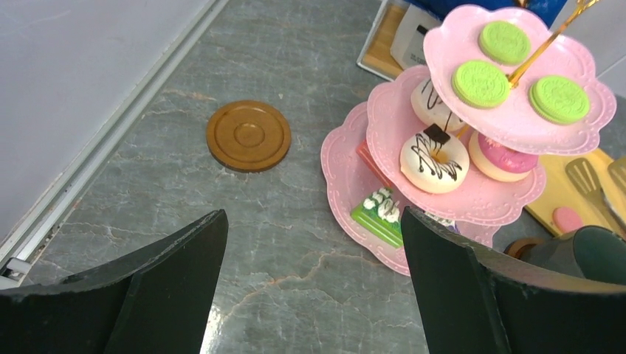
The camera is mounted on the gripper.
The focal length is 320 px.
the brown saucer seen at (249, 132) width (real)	108 mm
